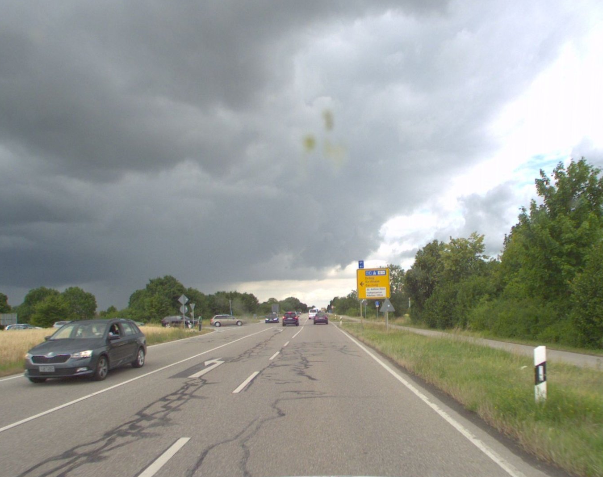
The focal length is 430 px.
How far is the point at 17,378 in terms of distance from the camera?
11.0m

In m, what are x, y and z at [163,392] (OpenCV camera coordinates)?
(-2.66, 2.92, 8.04)

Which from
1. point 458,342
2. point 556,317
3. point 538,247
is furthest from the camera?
point 538,247

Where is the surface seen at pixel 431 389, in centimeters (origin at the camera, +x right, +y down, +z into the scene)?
(246, 281, 778)

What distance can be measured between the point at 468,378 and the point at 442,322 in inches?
1022

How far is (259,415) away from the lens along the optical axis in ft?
20.1

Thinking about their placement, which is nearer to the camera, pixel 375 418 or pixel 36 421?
pixel 375 418

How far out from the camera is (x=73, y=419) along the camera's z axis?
621 cm

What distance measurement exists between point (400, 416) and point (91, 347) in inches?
316

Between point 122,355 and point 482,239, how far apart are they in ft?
99.5

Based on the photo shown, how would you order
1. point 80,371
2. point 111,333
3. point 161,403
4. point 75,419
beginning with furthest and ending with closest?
1. point 111,333
2. point 80,371
3. point 161,403
4. point 75,419

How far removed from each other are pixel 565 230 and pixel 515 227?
3.98m

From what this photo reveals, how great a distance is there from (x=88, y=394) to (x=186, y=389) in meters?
1.81

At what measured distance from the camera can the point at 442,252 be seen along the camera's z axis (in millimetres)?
35825

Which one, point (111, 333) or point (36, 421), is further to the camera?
point (111, 333)

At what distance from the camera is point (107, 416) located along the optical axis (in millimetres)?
6176

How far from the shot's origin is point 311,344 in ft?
65.2

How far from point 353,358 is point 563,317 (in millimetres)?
11059

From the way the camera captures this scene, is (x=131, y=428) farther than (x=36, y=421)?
No

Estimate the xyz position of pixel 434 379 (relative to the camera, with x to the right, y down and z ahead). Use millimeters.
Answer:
(2715, 2834, 8439)

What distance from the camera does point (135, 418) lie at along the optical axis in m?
6.18

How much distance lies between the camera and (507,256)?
29924 mm

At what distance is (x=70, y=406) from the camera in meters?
7.13
